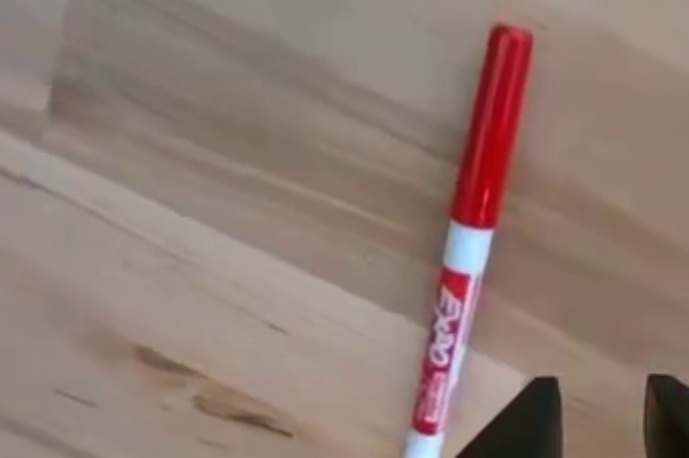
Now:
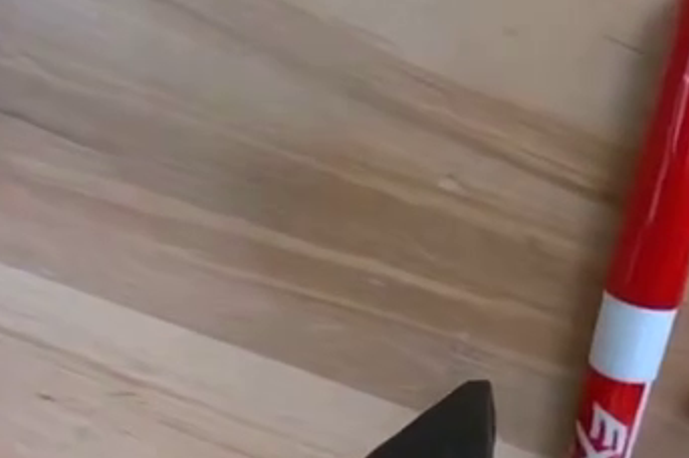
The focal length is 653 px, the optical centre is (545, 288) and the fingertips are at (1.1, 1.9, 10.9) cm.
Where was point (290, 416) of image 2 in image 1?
[274, 287]
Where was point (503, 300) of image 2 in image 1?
[392, 221]
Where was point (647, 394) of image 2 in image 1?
[474, 281]
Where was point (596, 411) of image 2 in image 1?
[443, 291]
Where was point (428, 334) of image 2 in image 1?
[353, 241]
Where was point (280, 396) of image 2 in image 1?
[269, 274]
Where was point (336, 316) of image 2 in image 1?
[301, 226]
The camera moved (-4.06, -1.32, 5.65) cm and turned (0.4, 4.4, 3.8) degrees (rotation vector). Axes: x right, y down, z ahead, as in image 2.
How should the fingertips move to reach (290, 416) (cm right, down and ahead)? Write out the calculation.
In image 1: (274, 287)
Lens distortion: small
With the camera's turn undone = (274, 287) rotated by (-0.4, -4.4, -3.8) degrees = (214, 312)
Parallax in y = 312 - 416 = -104 px
Pixels from centre = 312 - 288 = 24 px
Depth = (focal length * move down - pixels from centre * move ahead) / parallax = (653 * (-1.32) - 24 * 5.65) / (-104) = (-861.96 - 135.6) / (-104) = -997.56 / (-104) = 9.6 cm
Right of the camera = (x - centre x) * depth / focal length = (290 - 545) * 9.6 / 653 = -3.7 cm
Down from the camera = (y - centre y) * depth / focal length = (416 - 288) * 9.6 / 653 = 1.9 cm
Offset = (right, down, depth) - fingertips = (-3.7, 1.9, 9.6) - (1.1, 1.9, 10.9) = (-4.8, 0.0, -1.3) cm
Between the fingers? maybe
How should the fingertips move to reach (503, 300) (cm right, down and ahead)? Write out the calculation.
In image 1: (392, 221)
Lens distortion: small
With the camera's turn undone = (392, 221) rotated by (-0.4, -4.4, -3.8) degrees = (334, 236)
Parallax in x = 334 - 503 = -169 px
Pixels from centre = 334 - 545 = -211 px
Depth = (focal length * move right - pixels from centre * move ahead) / parallax = (653 * (-4.06) - (-211) * 5.65) / (-169) = (-2651.18 - (-1192.15)) / (-169) = -1459.03 / (-169) = 8.6 cm
Right of the camera = (x - centre x) * depth / focal length = (503 - 545) * 8.6 / 653 = -0.6 cm
Down from the camera = (y - centre y) * depth / focal length = (300 - 288) * 8.6 / 653 = 0.2 cm
Offset = (right, down, depth) - fingertips = (-0.6, 0.2, 8.6) - (1.1, 1.9, 10.9) = (-1.7, -1.7, -2.3) cm
Between the fingers? no
